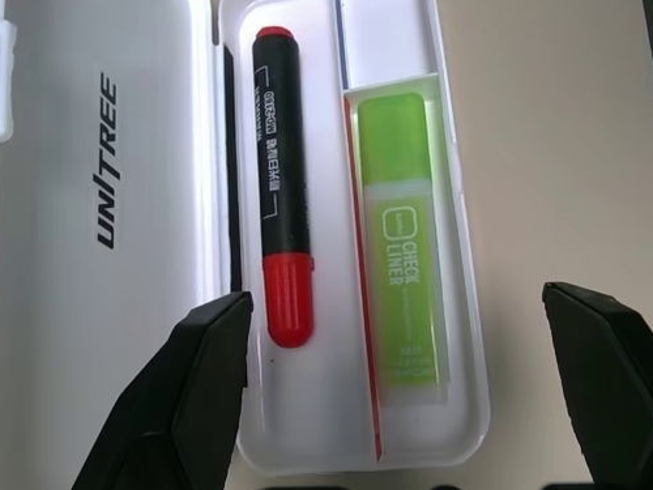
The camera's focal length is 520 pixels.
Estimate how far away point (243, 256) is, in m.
0.191
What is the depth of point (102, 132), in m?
0.146
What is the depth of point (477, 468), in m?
0.169
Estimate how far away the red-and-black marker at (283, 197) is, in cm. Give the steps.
Physical span ≈ 12.3 cm
Endpoints: (274, 26), (292, 348)
Span in the image = √((292 − 274)² + (348 − 26)²) = 323 px
Depth = focal length × physical span / span in the image = 520 × 12.3 / 323 = 19.8 cm
